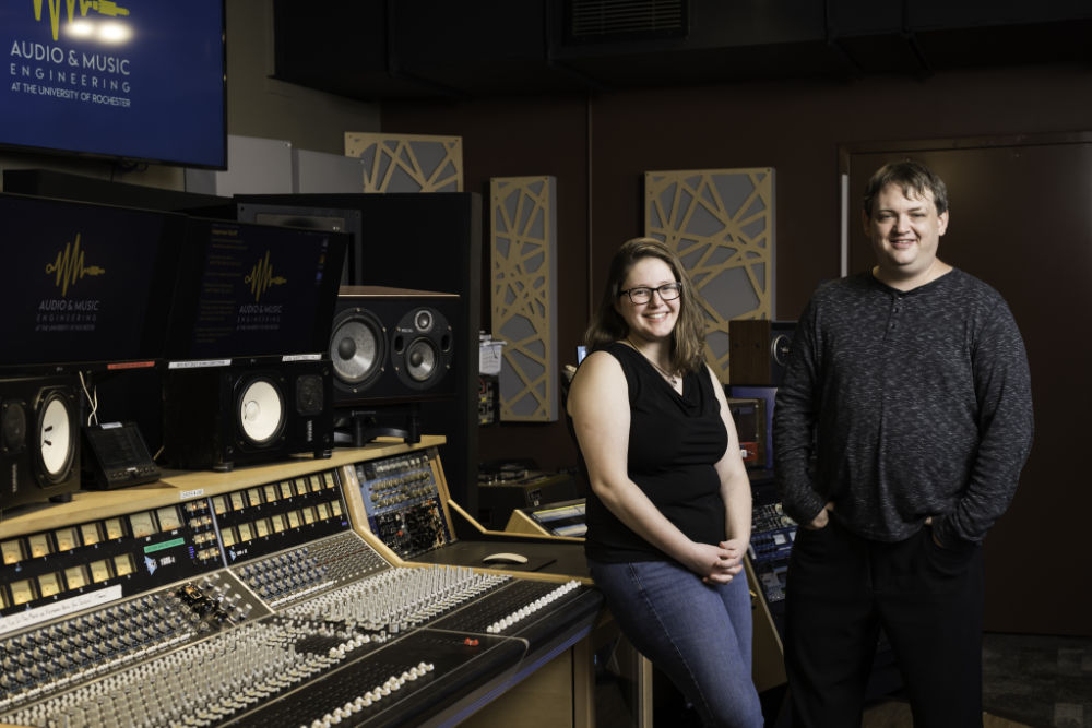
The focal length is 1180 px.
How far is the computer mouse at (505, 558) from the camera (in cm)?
279.7
